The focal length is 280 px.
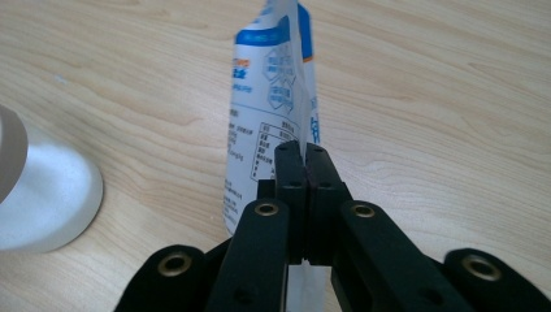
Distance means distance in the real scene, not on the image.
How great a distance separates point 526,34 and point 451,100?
118 millimetres

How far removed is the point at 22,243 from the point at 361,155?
24.2cm

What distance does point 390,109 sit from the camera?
0.247 metres

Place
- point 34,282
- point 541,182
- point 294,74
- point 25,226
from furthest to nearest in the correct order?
point 541,182, point 34,282, point 25,226, point 294,74

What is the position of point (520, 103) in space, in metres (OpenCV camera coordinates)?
(0.217, -0.046, 0.248)

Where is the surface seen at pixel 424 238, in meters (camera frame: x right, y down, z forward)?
(0.110, 0.061, 0.206)

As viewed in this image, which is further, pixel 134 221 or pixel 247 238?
pixel 134 221

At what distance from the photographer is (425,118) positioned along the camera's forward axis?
0.798ft

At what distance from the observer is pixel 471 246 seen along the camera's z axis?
205 millimetres

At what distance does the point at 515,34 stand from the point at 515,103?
0.083 meters

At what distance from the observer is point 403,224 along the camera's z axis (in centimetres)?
21.1

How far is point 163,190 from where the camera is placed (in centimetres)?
22.2

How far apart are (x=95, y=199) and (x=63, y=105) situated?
10.5cm

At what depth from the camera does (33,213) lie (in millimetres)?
175

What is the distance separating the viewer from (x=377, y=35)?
279 millimetres

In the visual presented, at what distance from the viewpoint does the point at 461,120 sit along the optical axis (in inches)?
9.55

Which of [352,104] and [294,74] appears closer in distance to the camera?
[294,74]

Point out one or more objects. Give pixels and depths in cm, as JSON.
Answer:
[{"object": "pouch", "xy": [272, 109], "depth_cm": 13.0}]
